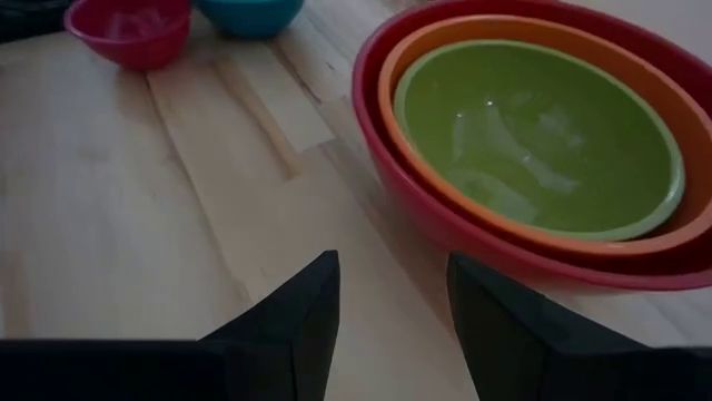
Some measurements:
Prompt: farther from camera: the spot at pixel 319,381 than the orange bowl located at 435,38? Yes or no?
Response: no

Prompt: farther from camera: the spot at pixel 280,57 than the spot at pixel 634,138? Yes or no?
Response: yes

Prompt: the depth at the spot at pixel 439,46? Use cm. Digits only.
Response: 28.3

